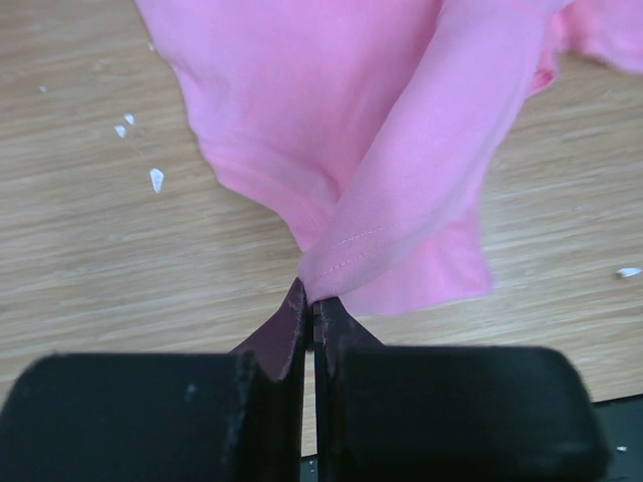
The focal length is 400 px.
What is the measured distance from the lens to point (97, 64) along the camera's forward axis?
10.54 inches

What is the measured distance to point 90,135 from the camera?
27.2 centimetres

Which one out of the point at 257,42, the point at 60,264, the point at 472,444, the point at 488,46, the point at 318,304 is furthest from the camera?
the point at 60,264

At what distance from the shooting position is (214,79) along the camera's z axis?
26.0 centimetres

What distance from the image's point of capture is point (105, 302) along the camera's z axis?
0.927 ft

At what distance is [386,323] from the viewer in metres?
0.286

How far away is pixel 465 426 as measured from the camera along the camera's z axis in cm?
3.1

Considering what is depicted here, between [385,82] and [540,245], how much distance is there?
0.521 feet

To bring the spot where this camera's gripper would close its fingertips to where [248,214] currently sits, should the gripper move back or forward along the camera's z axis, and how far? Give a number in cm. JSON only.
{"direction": "forward", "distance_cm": 12.9}

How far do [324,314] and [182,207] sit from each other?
0.200m

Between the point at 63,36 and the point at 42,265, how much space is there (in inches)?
6.28

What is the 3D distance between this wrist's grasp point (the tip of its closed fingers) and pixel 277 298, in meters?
0.139

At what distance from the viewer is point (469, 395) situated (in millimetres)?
32

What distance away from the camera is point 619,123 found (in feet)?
0.897

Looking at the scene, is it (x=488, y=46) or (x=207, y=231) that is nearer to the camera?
(x=488, y=46)

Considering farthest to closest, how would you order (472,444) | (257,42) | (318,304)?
1. (257,42)
2. (318,304)
3. (472,444)

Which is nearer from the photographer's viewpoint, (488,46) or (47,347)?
(488,46)

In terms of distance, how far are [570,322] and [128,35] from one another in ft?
1.225

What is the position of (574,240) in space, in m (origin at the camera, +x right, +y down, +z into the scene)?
(0.181, -0.002, 0.281)

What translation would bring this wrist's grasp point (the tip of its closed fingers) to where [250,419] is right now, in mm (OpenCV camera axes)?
(-4, -1, -110)

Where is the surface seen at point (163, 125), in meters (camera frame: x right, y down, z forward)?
(-0.110, -0.082, 0.272)

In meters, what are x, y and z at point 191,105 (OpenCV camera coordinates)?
(-0.088, -0.093, 0.265)

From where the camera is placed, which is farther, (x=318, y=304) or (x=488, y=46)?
(x=488, y=46)

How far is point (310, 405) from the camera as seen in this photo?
11.41 inches

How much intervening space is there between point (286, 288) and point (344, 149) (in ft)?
0.346

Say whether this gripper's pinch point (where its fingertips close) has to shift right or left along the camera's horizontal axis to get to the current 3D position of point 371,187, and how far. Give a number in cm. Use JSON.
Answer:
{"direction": "right", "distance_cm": 2.4}

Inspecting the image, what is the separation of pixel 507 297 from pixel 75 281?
312mm
